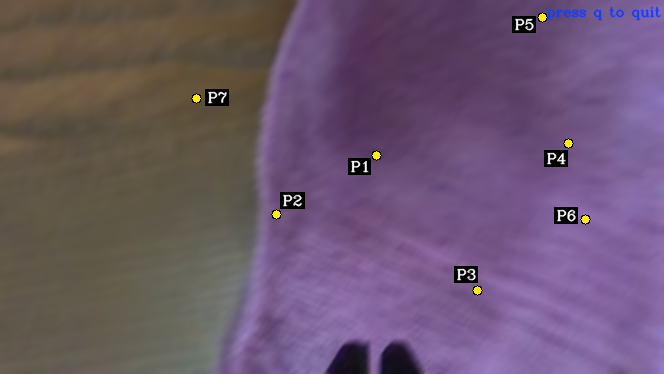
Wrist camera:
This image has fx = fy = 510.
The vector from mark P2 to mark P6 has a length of 96 millimetres.
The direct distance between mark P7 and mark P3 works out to 107 millimetres.
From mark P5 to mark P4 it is 38 millimetres.
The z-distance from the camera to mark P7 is 162 millimetres.
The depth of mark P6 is 149 millimetres.
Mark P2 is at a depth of 162 millimetres.
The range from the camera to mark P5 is 145 millimetres.
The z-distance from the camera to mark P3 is 156 millimetres.
